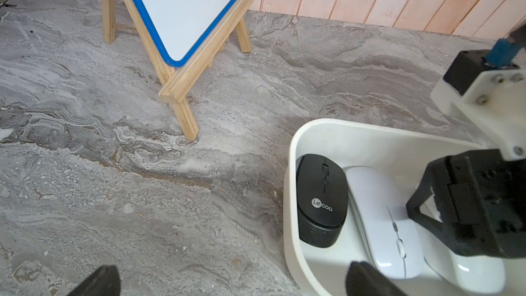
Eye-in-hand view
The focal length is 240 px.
[request] Please estimate the fingertips' distance from the black mouse located at (319, 198). In centimetres, please. Answer in JSON.
[reply] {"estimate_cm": 16.9}
